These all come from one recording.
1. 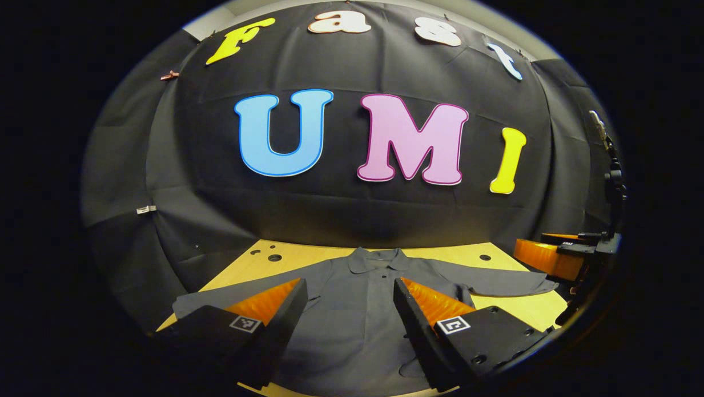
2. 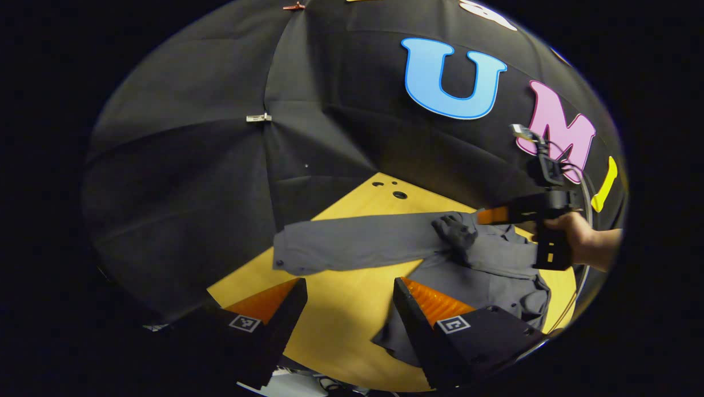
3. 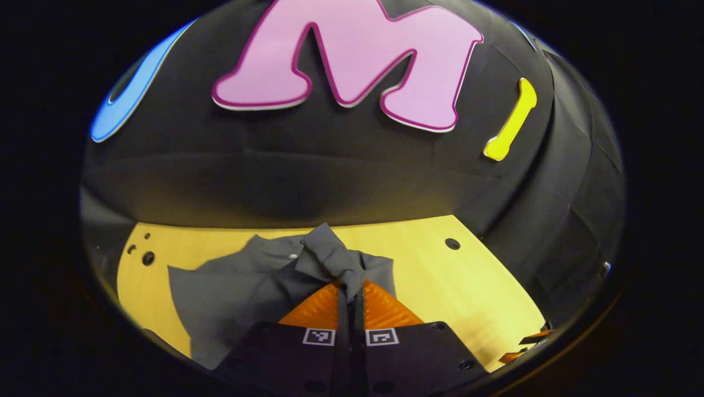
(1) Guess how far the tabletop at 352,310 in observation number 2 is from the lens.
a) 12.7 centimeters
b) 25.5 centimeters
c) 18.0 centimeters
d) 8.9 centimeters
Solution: b) 25.5 centimeters
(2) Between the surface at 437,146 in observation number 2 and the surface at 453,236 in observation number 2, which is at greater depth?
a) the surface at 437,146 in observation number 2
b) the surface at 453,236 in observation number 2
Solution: a) the surface at 437,146 in observation number 2
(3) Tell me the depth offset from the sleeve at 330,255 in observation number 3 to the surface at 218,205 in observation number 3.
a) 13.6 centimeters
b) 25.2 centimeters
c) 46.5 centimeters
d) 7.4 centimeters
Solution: a) 13.6 centimeters
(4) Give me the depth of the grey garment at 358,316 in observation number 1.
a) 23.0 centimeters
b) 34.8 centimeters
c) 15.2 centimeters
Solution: b) 34.8 centimeters
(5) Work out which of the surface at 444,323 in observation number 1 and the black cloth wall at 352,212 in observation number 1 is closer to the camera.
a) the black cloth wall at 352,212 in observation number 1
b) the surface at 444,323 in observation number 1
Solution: b) the surface at 444,323 in observation number 1
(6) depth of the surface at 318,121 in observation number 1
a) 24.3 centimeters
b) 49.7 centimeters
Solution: b) 49.7 centimeters
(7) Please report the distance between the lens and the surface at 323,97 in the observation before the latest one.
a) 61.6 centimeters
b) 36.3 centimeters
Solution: a) 61.6 centimeters
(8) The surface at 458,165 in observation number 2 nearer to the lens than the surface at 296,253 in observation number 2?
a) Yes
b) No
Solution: b) No
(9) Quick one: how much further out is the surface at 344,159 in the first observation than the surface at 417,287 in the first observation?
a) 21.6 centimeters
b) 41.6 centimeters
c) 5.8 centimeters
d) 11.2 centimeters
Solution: b) 41.6 centimeters
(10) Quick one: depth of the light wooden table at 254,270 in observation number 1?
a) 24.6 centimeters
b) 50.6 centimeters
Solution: b) 50.6 centimeters
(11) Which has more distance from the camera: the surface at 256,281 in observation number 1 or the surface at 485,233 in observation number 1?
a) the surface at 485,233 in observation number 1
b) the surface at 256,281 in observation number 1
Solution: a) the surface at 485,233 in observation number 1
